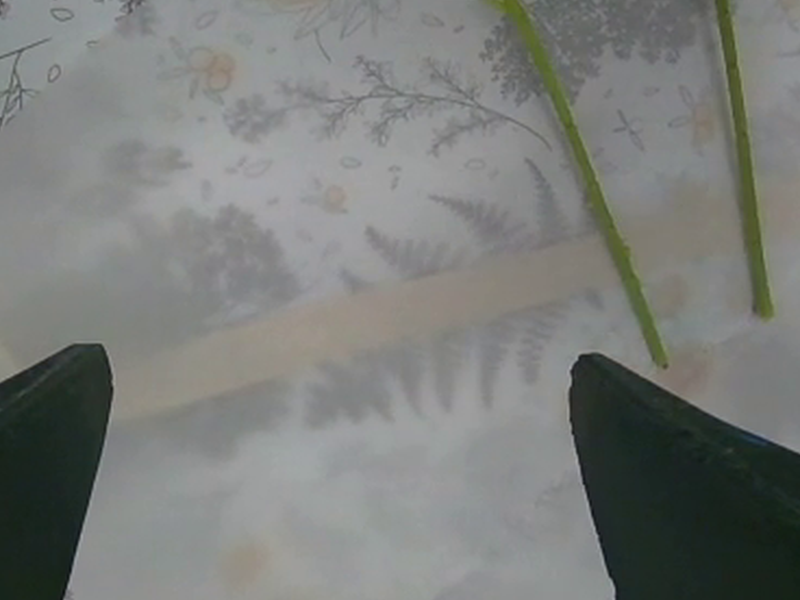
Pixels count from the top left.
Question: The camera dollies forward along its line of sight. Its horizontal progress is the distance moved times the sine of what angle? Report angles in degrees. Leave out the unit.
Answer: 24

